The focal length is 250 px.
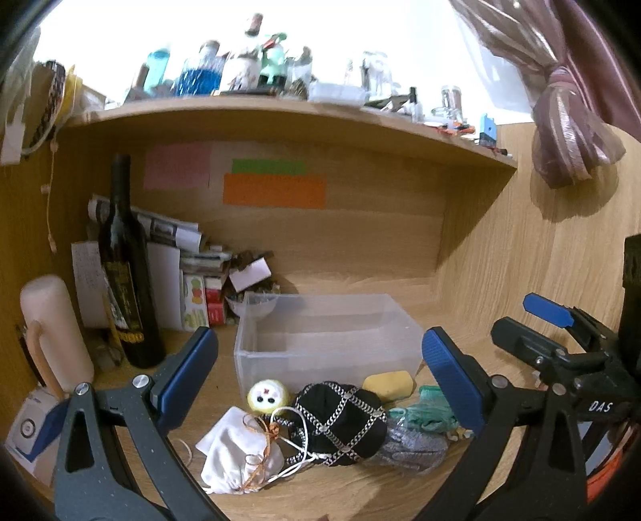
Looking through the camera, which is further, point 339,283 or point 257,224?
point 339,283

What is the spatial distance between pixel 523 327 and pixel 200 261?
39.4 cm

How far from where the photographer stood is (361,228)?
53.2cm

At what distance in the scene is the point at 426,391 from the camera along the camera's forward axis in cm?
26.3

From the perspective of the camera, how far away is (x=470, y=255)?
0.48m

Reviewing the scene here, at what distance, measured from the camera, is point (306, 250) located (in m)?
0.52

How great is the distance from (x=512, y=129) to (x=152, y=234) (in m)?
0.67

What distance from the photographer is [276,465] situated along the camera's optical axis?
0.16 meters

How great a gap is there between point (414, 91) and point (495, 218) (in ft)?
1.00

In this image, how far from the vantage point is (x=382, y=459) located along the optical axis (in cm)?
17.2

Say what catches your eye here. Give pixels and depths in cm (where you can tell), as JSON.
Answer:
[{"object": "green sock", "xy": [425, 413], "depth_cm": 20.0}, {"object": "cluttered shelf", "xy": [281, 108], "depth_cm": 23.2}, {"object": "dark wine bottle", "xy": [124, 273], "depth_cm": 22.7}, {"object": "grey glittery pouch", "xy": [413, 445], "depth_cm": 16.8}, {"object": "yellow plush ball", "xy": [267, 397], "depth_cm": 23.5}, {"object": "pink cylinder", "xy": [52, 333]}]

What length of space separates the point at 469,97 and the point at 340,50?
32.4 cm

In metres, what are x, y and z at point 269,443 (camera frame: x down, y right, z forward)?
(0.163, -0.045, 0.170)

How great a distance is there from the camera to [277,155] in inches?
17.39

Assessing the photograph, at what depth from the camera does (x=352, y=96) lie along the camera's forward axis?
0.744 ft

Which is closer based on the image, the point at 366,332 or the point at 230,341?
the point at 230,341

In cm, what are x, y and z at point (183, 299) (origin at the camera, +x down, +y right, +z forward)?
(6.9, -22.9, 36.4)

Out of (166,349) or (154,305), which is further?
(166,349)
